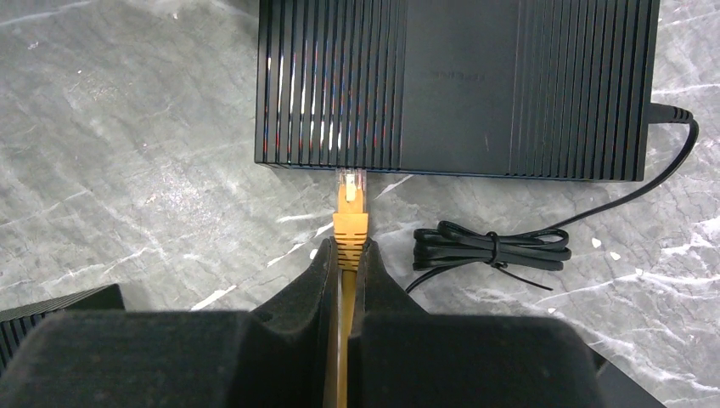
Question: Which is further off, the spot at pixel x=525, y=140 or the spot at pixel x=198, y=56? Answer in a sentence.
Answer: Between the spot at pixel x=525, y=140 and the spot at pixel x=198, y=56, the more distant from the lens is the spot at pixel x=198, y=56.

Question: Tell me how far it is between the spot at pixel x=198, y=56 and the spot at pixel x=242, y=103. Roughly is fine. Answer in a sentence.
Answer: A straight line from the spot at pixel x=198, y=56 to the spot at pixel x=242, y=103 would be 26 mm long.

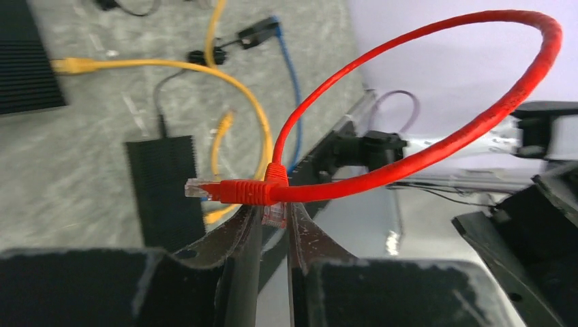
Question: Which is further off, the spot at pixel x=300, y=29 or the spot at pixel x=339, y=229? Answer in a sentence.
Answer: Between the spot at pixel x=300, y=29 and the spot at pixel x=339, y=229, the more distant from the lens is the spot at pixel x=339, y=229.

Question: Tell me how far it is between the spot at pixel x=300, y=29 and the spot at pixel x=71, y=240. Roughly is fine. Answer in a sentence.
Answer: A straight line from the spot at pixel x=300, y=29 to the spot at pixel x=71, y=240 would be 482 mm long.

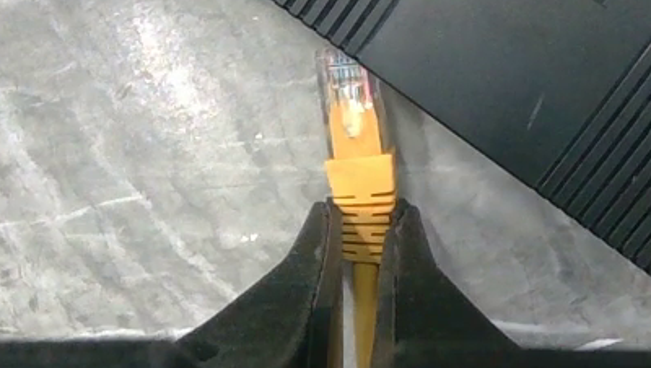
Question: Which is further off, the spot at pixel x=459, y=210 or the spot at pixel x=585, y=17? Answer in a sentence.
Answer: Between the spot at pixel x=459, y=210 and the spot at pixel x=585, y=17, the more distant from the lens is the spot at pixel x=459, y=210.

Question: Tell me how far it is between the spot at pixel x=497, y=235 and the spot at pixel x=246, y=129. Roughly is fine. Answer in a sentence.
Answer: A straight line from the spot at pixel x=497, y=235 to the spot at pixel x=246, y=129 would be 59 mm long.

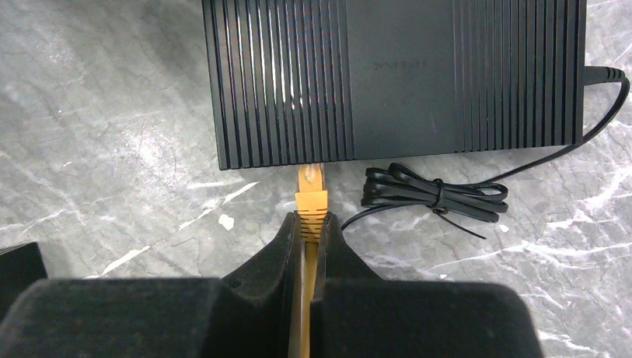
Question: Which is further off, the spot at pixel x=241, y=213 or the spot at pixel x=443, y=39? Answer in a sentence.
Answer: Between the spot at pixel x=241, y=213 and the spot at pixel x=443, y=39, the more distant from the lens is the spot at pixel x=241, y=213.

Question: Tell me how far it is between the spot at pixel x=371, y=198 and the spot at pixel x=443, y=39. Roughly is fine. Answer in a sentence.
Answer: A straight line from the spot at pixel x=371, y=198 to the spot at pixel x=443, y=39 would be 67 mm long.

